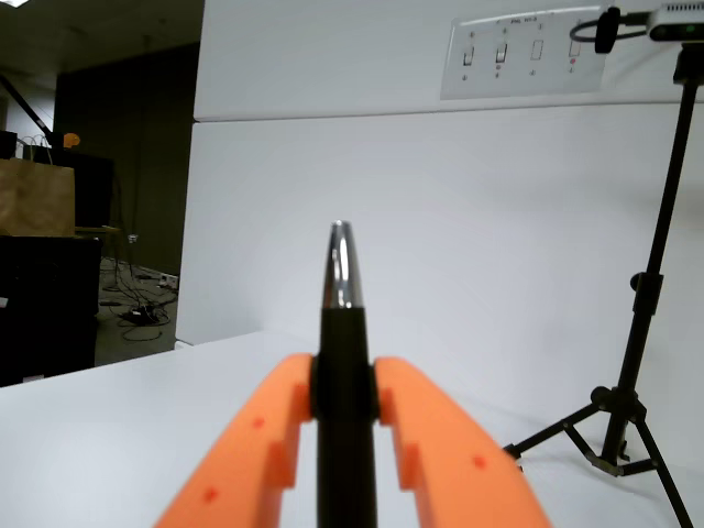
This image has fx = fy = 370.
Prompt: Distance from camera: which is greater, pixel (113, 397) or pixel (356, 101)? Format: JSON
Response: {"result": "pixel (356, 101)"}

Prompt: Let me know the depth of pixel (333, 98). Measure in centimetres. Format: JSON
Response: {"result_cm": 66.2}

Prompt: What's the depth of pixel (537, 96) in this frame in centimetres? Format: JSON
Response: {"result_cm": 49.7}

Prompt: I need to know which of pixel (224, 251) and pixel (415, 121) is farther from the camera. Format: JSON
Response: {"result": "pixel (224, 251)"}

Prompt: Please report the distance between the lens and pixel (510, 173). Measure in centimetres. Format: JSON
Response: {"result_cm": 51.6}

